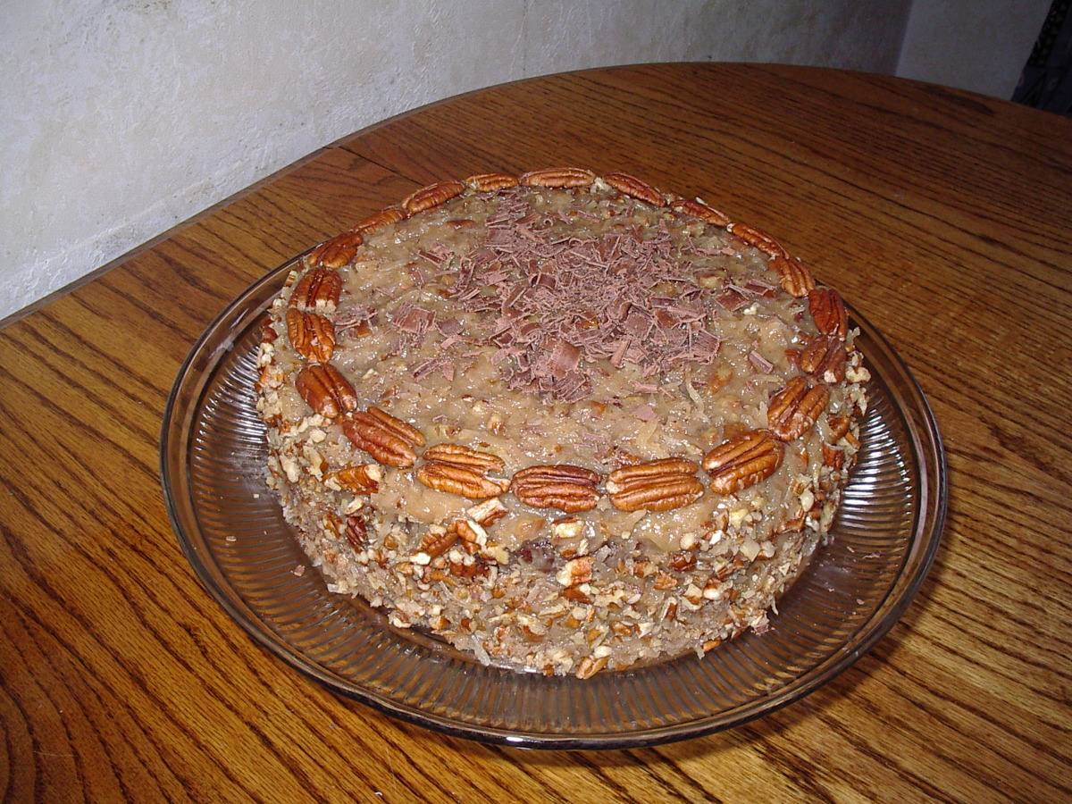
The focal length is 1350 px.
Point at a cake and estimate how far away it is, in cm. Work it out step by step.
Pixel: (561, 416)
Opposite edges: (256, 390), (857, 446)
Size in the image = √((857 - 256)² + (446 - 390)²) = 604 px
Actual size ≈ 23.9 cm
Depth = focal length · actual size / size in the image = 1350 · 23.9 / 604 = 53.4 cm
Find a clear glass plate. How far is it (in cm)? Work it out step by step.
Pixel: (536, 700)
Opposite edges: (182, 545), (906, 604)
Size in the image = √((906 - 182)² + (604 - 545)²) = 726 px
Actual size ≈ 27.9 cm
Depth = focal length · actual size / size in the image = 1350 · 27.9 / 726 = 51.9 cm
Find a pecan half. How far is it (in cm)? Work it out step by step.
Pixel: (655, 484)
Opposite edges: (607, 489), (698, 481)
Size in the image = √((698 - 607)² + (489 - 481)²) = 91 px
Actual size ≈ 3.4 cm
Depth = focal length · actual size / size in the image = 1350 · 3.4 / 91 = 50.4 cm
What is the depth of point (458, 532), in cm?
50.5
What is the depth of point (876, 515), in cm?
55.5
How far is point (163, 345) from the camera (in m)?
0.673
